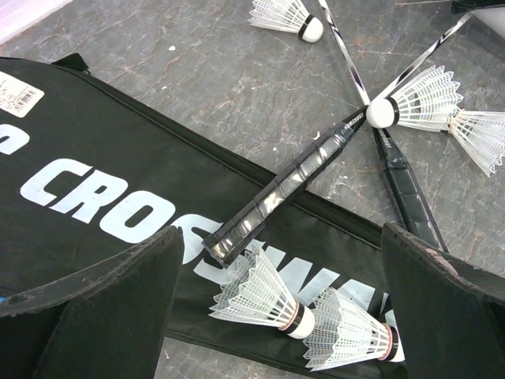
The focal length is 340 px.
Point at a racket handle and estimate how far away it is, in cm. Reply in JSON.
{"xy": [227, 241], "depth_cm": 27.1}
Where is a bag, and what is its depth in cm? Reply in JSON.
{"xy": [76, 170], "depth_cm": 31.1}
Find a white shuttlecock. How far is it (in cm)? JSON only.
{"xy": [283, 21], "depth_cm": 37.4}
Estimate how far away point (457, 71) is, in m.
0.380
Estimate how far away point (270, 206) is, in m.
0.284
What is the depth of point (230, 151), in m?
0.350
